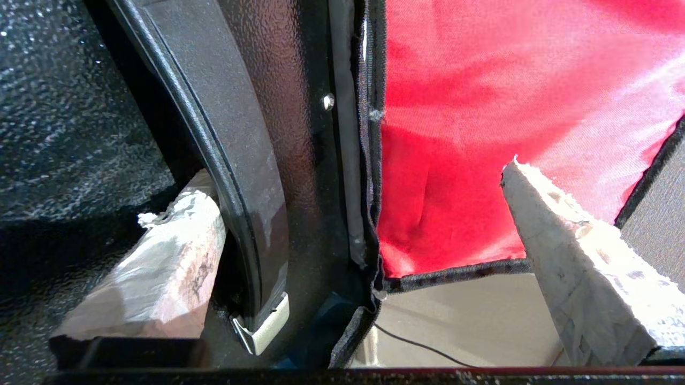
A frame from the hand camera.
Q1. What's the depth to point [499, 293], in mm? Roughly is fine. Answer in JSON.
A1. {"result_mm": 397}

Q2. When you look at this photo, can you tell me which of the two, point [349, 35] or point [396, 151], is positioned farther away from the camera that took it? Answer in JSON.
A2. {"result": "point [396, 151]"}

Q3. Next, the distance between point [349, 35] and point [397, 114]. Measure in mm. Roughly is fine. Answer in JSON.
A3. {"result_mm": 59}

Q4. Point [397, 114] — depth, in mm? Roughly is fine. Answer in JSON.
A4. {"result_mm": 201}

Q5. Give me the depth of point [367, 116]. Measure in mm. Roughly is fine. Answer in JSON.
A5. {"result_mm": 181}

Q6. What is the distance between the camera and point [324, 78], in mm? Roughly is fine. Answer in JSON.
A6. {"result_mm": 164}

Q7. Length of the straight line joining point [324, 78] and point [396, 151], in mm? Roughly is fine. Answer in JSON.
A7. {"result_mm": 71}

